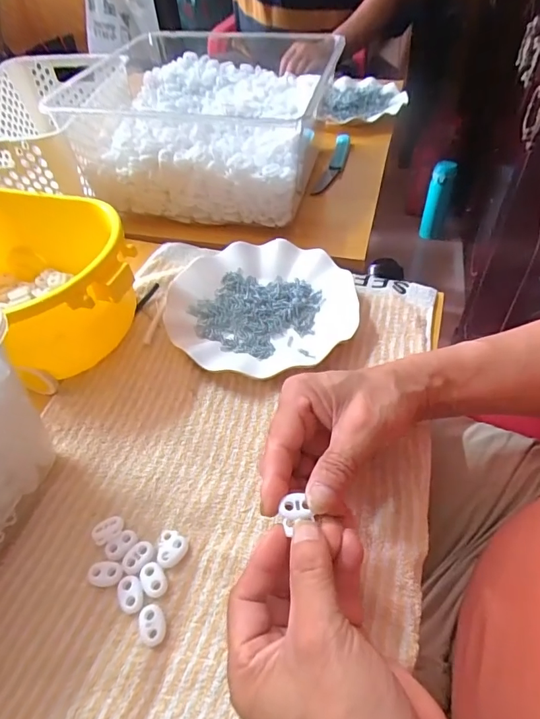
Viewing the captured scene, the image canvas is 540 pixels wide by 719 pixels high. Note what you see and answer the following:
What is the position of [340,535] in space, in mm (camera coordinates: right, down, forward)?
(40, 100, 250)

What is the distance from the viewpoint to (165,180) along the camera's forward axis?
51.4 centimetres

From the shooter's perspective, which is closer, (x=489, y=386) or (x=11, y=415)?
(x=11, y=415)

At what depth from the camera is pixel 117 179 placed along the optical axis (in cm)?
52.3

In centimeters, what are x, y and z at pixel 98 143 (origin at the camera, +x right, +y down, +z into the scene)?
(-21.7, -27.3, 55.5)

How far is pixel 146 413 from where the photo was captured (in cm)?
37.9

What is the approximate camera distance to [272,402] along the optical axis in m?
0.377

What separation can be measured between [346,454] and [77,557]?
0.666 feet

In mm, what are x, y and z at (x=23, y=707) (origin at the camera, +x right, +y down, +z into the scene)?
(-144, 203, 257)

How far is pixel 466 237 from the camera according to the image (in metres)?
1.338

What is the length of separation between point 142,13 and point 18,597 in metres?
1.911

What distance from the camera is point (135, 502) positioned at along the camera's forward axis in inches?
12.93

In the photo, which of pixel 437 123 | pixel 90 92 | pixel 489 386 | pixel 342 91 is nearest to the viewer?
pixel 489 386

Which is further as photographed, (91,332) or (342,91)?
(342,91)

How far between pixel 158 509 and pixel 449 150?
5.264 ft

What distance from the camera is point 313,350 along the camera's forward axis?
1.282 feet

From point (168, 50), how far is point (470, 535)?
2.387ft

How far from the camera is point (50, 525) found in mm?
323

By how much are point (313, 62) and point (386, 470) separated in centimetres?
89.3

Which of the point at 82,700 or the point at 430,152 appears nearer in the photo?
the point at 82,700

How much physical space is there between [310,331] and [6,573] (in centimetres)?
30.4

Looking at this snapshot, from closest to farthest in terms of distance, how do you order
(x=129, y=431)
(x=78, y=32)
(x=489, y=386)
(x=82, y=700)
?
1. (x=82, y=700)
2. (x=489, y=386)
3. (x=129, y=431)
4. (x=78, y=32)

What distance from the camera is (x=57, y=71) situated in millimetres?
707
